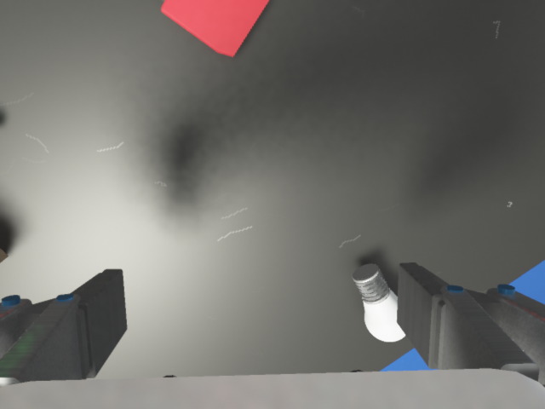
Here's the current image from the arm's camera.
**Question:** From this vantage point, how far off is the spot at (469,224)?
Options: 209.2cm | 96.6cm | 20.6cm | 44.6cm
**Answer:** 20.6cm

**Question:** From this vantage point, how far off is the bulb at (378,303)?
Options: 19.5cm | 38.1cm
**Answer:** 19.5cm

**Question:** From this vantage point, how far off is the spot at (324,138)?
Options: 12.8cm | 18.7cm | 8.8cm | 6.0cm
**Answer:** 18.7cm

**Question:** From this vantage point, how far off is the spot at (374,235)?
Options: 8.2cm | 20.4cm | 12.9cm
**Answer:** 20.4cm

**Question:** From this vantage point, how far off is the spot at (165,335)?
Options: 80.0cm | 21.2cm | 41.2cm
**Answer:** 21.2cm

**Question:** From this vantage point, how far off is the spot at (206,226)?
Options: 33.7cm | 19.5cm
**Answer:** 19.5cm

